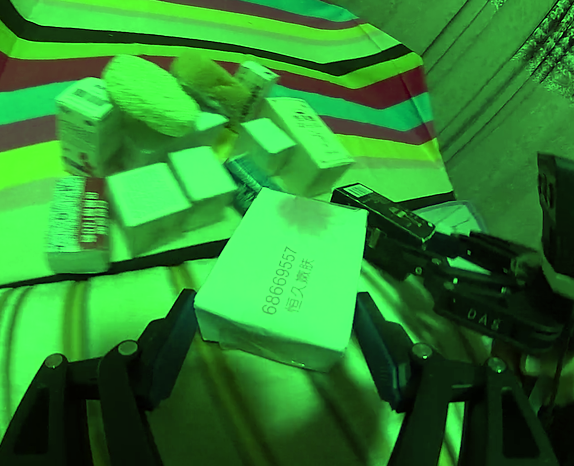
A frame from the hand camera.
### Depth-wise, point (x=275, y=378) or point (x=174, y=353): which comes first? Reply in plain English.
Between point (x=275, y=378) and point (x=174, y=353), the one more in the foreground is point (x=174, y=353).

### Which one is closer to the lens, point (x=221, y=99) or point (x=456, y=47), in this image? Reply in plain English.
Between point (x=221, y=99) and point (x=456, y=47), the one that comes first in depth is point (x=221, y=99).

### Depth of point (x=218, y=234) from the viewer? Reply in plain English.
The range from the camera to point (x=218, y=234) is 8.1in.

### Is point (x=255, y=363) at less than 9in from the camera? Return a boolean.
True

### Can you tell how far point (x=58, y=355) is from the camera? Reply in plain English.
Point (x=58, y=355) sits 2.4in from the camera.

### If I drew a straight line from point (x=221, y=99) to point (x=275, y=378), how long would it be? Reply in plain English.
Taking depth into account, point (x=221, y=99) and point (x=275, y=378) are 7.9in apart.

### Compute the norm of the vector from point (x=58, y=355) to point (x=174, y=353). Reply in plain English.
distance from point (x=58, y=355) to point (x=174, y=353) is roughly 1.7in

